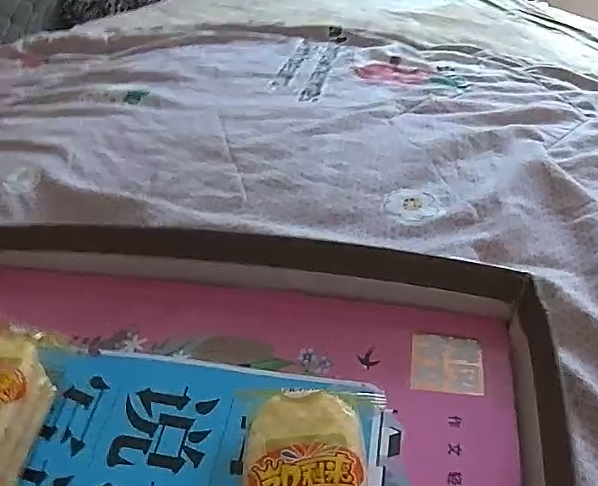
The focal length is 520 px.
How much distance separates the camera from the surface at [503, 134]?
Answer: Its depth is about 37.3 cm.
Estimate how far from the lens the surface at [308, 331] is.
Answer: That's 22.8 cm.
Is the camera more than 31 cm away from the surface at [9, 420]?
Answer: Nope
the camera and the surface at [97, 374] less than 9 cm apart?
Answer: Nope
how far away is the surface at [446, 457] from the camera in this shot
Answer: Its depth is about 17.7 cm.
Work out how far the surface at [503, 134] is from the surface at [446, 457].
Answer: Roughly 27.6 cm in a straight line.
